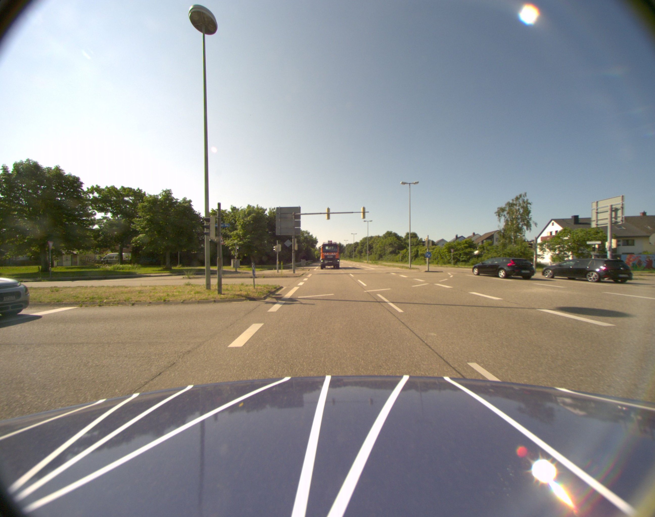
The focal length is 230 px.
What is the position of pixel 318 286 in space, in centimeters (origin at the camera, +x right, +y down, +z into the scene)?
(-62, 146, 1306)

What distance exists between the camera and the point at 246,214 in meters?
36.2

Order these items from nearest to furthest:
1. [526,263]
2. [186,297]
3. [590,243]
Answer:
1. [186,297]
2. [526,263]
3. [590,243]

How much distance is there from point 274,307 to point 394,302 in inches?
164

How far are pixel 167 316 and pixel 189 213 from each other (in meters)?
25.8

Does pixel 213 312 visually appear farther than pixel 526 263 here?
No

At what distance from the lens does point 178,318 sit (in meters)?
6.42

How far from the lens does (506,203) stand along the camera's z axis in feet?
134

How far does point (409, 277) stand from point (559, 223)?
199 feet

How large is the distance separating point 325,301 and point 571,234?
40.3 meters

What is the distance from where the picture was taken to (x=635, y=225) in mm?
48978

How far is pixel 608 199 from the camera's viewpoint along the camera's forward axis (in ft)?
57.9

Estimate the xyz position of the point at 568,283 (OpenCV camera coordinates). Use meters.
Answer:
(13.79, 1.31, 13.24)

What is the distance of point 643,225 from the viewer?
48.8 metres

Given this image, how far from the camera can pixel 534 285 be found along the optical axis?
1192cm

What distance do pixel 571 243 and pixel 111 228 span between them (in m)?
70.0

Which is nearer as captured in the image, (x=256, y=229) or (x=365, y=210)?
(x=365, y=210)

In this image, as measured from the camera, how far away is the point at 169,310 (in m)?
7.44

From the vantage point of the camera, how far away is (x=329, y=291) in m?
11.0

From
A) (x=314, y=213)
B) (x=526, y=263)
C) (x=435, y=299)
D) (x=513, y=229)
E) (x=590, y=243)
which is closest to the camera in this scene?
(x=435, y=299)

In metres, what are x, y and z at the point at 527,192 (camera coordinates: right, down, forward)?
(33.71, -11.59, 38.97)

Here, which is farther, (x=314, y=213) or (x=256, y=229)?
(x=256, y=229)

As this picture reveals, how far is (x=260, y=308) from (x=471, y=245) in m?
46.8
